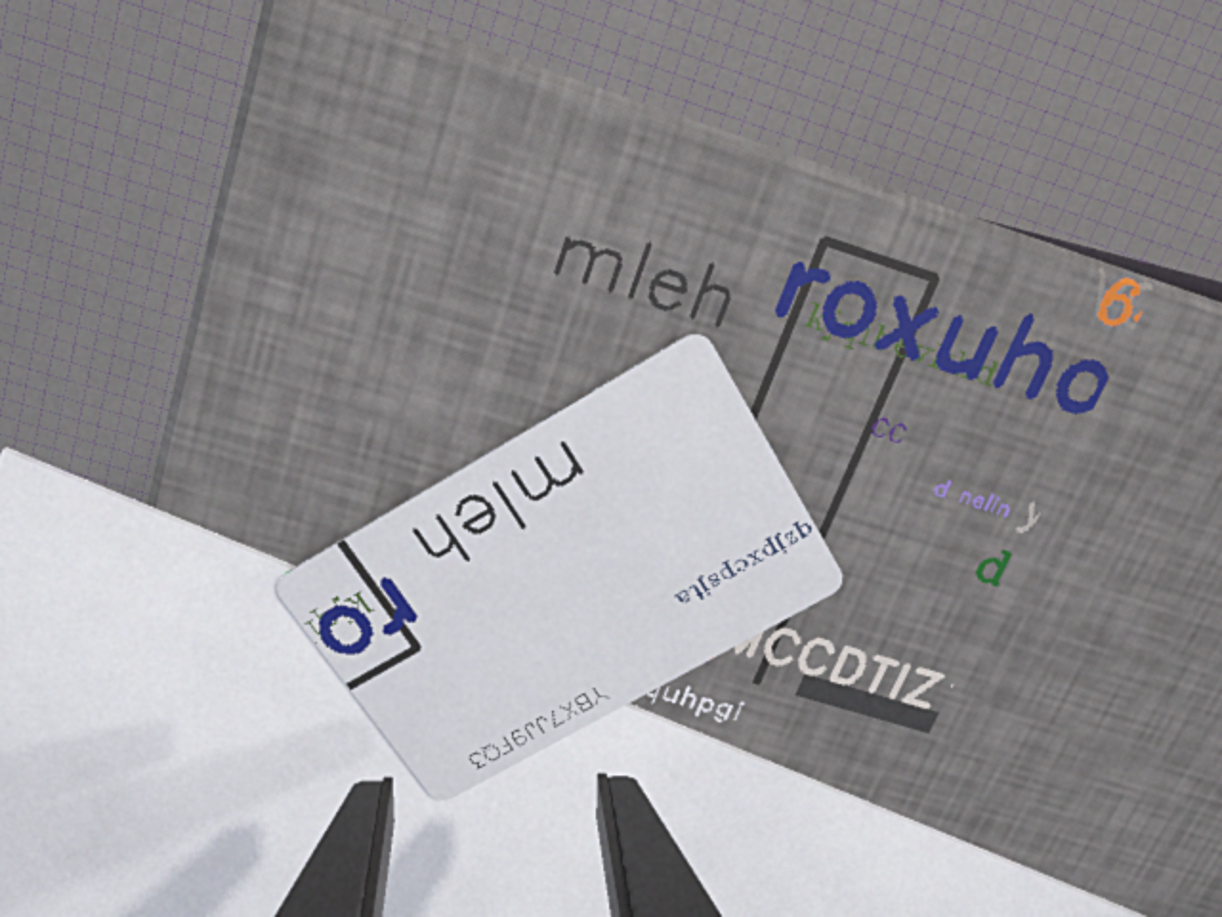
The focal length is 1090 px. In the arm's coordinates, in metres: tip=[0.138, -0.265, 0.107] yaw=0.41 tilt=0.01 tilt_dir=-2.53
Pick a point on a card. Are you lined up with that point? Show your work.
Card: at (566, 572)
Going straight down, the gripper lands at: (496, 667)
Error right in the picture ~ 0.012 m
Error up in the picture ~ 0.019 m
Picture right, in the arm's axes = (cos(yaw), sin(yaw)) = (cos(0.41), sin(0.41)) = (0.917, 0.399)
Picture up, in the arm's axes = (-sin(yaw), cos(yaw)) = (-0.399, 0.917)
Move = error right * picture right + error up * picture up = 0.012 * (0.917, 0.399) + 0.019 * (-0.399, 0.917) = (0.003, 0.022) m
Goal = tip + move = (0.138, -0.265) + (0.003, 0.022) = (0.141, -0.243) m
Length of the move = sqrt(0.003**2 + 0.022**2) = 0.022 m
Lined up (within 0.02 m)? 0.022 >= 0.02, so no
